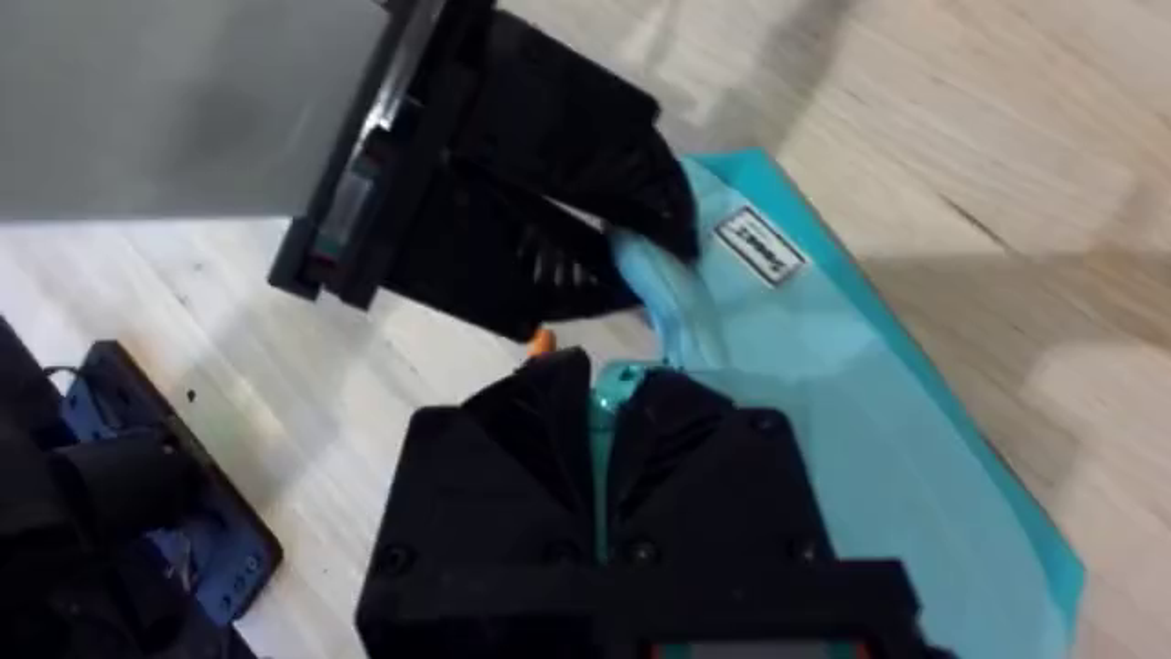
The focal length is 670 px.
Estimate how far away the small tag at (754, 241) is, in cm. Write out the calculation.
Actual size ~ 3.0 cm
Opposite edges: (730, 218), (790, 274)
Apparent size = sqrt((790 - 730)**2 + (274 - 218)**2) = 82 px
Distance from the camera = focal length * actual size / apparent size = 670 * 3.0 / 82 = 24.5 cm
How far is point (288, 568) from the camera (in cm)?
40.6
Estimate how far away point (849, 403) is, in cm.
21.5
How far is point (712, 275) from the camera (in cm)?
23.0
